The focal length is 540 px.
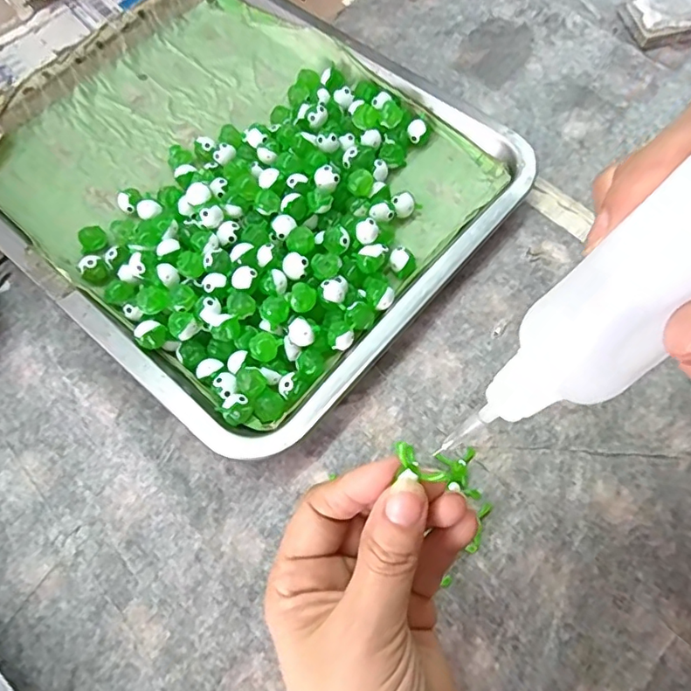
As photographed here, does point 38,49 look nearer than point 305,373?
No

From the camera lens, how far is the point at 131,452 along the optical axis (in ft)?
0.922

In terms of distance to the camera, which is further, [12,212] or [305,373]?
[12,212]

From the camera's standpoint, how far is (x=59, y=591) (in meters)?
0.259

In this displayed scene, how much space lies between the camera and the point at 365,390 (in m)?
0.293

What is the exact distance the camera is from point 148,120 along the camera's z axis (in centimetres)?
37.8

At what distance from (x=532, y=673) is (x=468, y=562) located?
52 millimetres

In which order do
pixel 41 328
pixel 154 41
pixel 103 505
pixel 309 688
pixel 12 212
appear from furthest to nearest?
pixel 154 41 → pixel 12 212 → pixel 41 328 → pixel 103 505 → pixel 309 688

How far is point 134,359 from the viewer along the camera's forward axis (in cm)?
28.4

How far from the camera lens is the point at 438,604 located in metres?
0.250

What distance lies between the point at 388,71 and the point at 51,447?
0.312 metres

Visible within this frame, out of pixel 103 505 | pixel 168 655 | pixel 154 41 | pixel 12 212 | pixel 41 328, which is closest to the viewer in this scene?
pixel 168 655

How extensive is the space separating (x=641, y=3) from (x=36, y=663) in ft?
1.798

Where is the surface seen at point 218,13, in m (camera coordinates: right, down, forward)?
(-0.096, -0.252, 0.412)

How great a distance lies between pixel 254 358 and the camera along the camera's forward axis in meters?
0.286

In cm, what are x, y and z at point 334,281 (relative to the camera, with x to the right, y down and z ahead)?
(-0.6, -3.5, 29.5)

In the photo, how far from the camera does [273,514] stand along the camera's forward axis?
0.271 metres

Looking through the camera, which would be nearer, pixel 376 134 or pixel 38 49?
pixel 376 134

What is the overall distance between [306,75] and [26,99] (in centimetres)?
18.9

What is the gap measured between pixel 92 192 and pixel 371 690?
1.086 feet

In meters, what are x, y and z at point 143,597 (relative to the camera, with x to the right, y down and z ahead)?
(-0.097, 0.121, 0.256)

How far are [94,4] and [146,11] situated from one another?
69 mm

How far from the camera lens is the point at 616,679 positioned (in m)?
0.235
